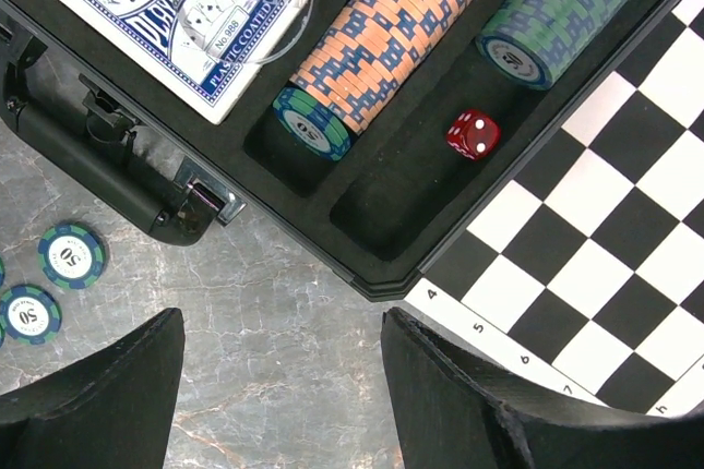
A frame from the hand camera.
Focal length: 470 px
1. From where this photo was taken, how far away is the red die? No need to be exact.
~9 inches
